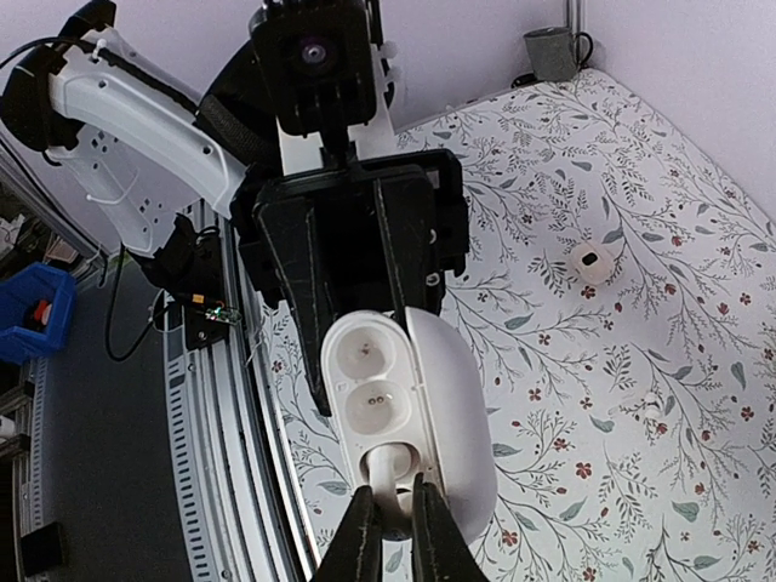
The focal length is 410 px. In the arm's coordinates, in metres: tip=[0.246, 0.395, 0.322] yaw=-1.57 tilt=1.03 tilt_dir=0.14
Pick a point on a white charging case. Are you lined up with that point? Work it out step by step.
White charging case: pixel (405, 391)
Where the gripper would land if it went straight down: (394, 499)
Error right in the image ≈ 0.005 m
Error up in the image ≈ 0.026 m
Image right, in the arm's axes = (cos(yaw), sin(yaw)) = (cos(-1.57), sin(-1.57)) = (0.001, -1.000)
Image up, in the arm's axes = (-sin(yaw), cos(yaw)) = (1.000, 0.001)
Move = error right × image right + error up × image up = 0.005 × (0.001, -1.000) + 0.026 × (1.000, 0.001) = (0.026, -0.005) m
Target = tip + move = (0.246, 0.395) + (0.026, -0.005) = (0.272, 0.390) m
Length of the move = √(0.026² + (-0.005)²) = 0.026 m
Lined up (within 0.02 m)? 0.026 ≥ 0.02, so no
